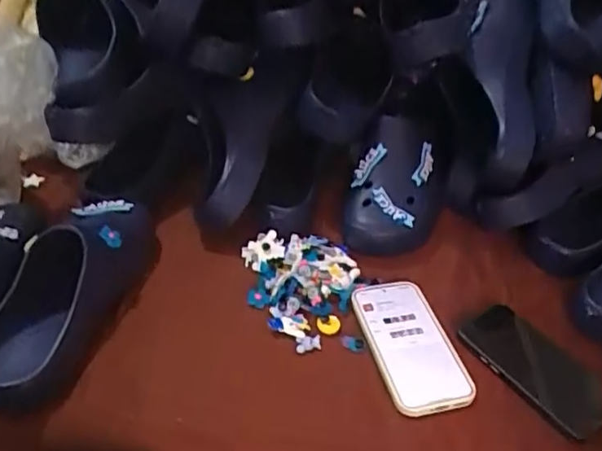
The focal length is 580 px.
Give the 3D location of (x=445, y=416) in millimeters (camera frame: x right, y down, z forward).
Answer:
(138, 183, 550)

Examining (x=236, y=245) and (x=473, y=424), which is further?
(x=236, y=245)

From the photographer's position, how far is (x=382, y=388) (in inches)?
22.23

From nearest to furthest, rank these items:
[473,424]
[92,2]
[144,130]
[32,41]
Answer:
[473,424] → [32,41] → [92,2] → [144,130]

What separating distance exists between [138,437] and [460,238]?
1.438ft

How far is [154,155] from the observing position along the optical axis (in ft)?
2.878

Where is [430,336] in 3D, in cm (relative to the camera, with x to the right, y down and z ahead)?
(13.9, 11.9, 61.8)

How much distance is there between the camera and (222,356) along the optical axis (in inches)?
23.37

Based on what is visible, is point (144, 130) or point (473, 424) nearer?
point (473, 424)

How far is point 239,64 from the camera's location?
745 millimetres

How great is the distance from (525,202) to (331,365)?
0.339m

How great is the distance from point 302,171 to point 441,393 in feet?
1.496

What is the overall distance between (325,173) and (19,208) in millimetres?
428

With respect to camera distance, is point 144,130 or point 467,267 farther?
point 144,130

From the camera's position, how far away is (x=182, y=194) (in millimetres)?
873

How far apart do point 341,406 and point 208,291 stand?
0.715ft

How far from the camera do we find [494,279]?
696 mm

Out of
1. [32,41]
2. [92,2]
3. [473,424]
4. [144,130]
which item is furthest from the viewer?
[144,130]

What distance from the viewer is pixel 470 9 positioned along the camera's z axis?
72.4cm

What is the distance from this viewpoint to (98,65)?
27.77 inches

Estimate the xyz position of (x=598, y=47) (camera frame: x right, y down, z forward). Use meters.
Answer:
(0.356, -0.213, 0.681)

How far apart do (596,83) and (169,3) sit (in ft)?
1.651

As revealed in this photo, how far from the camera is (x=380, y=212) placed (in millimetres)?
731
